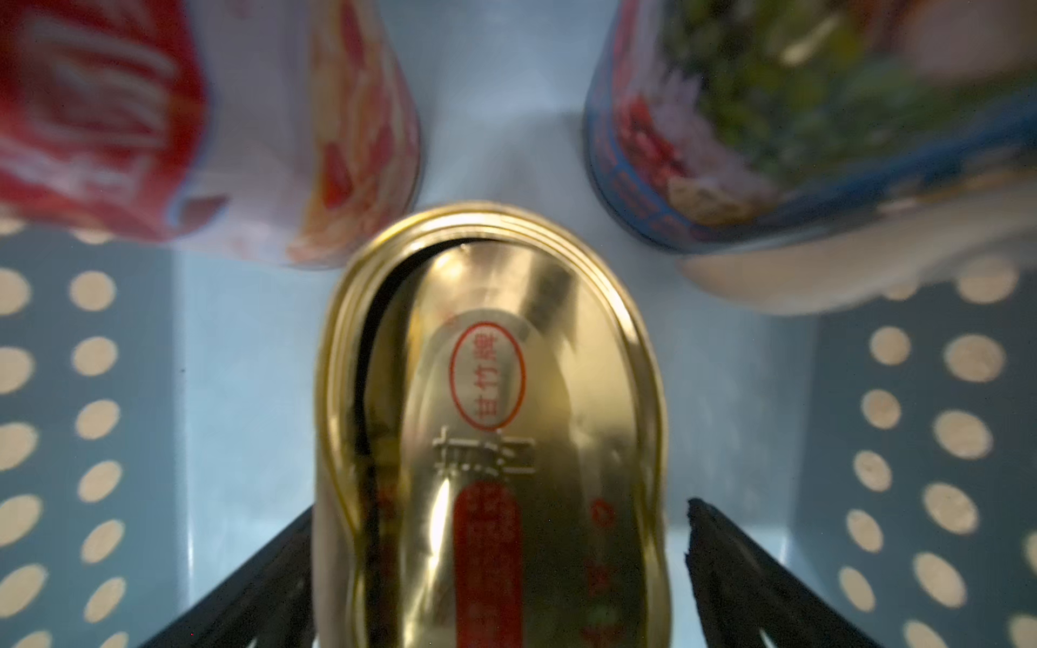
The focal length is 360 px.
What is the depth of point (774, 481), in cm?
11.6
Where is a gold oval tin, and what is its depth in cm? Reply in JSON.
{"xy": [487, 525], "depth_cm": 7.2}
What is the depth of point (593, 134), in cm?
9.4
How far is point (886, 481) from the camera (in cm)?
8.9
